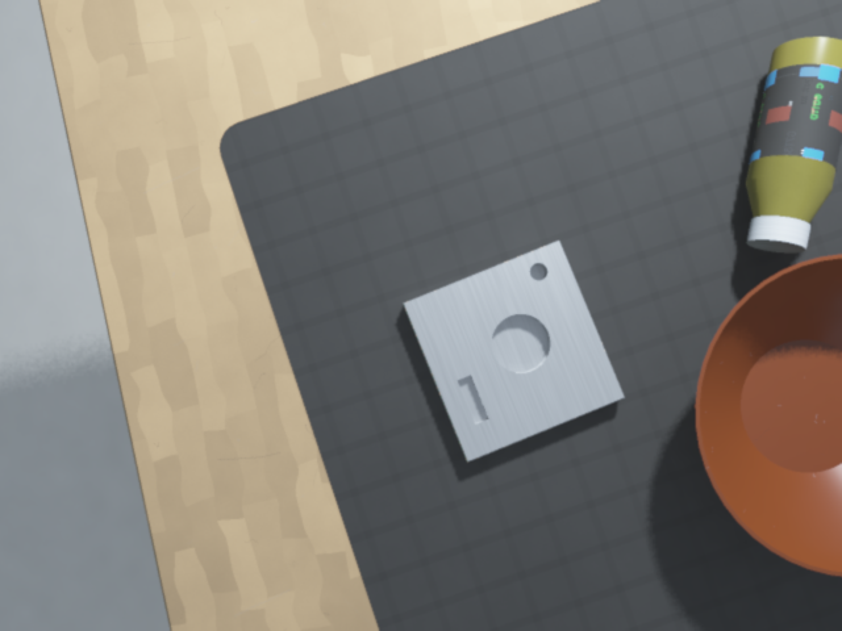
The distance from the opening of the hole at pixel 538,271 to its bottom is 1 centimeter.
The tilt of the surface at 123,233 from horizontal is 0°.
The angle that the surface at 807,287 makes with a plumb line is 42°.
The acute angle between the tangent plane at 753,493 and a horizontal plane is 46°.
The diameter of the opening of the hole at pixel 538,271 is 1 centimeter.
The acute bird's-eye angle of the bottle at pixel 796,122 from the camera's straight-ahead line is 13°.
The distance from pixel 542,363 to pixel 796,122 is 19 centimeters.
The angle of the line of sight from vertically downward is 2°.
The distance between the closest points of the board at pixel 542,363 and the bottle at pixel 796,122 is 10 centimeters.
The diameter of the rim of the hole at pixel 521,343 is 3 centimeters.
